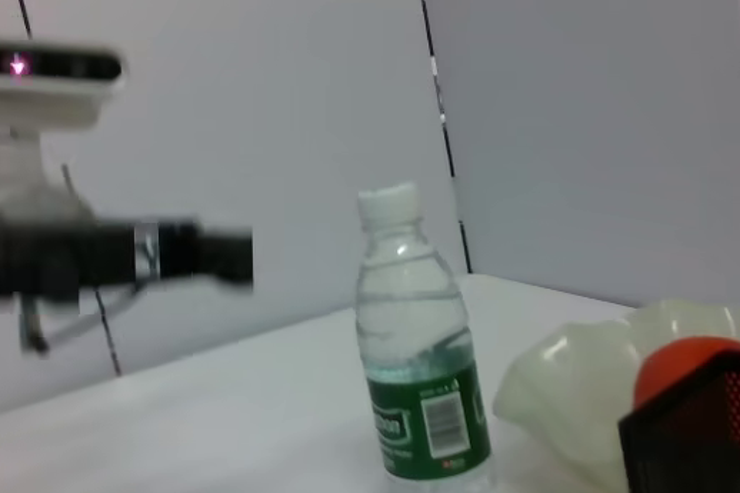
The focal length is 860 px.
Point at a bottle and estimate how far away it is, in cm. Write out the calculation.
Pixel: (425, 375)
Edges: (363, 366), (471, 346)
Apparent span = √((471 - 363)² + (366 - 346)²) = 110 px
True span ≈ 5.7 cm
Depth = focal length × true span / apparent span = 860 × 5.7 / 110 = 44.6 cm
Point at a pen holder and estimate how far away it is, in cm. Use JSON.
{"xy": [716, 475], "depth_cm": 26.5}
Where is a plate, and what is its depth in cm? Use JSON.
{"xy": [573, 389], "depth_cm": 52.0}
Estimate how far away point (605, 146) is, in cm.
73.6
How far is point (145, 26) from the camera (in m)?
0.840
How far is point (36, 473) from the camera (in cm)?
64.7
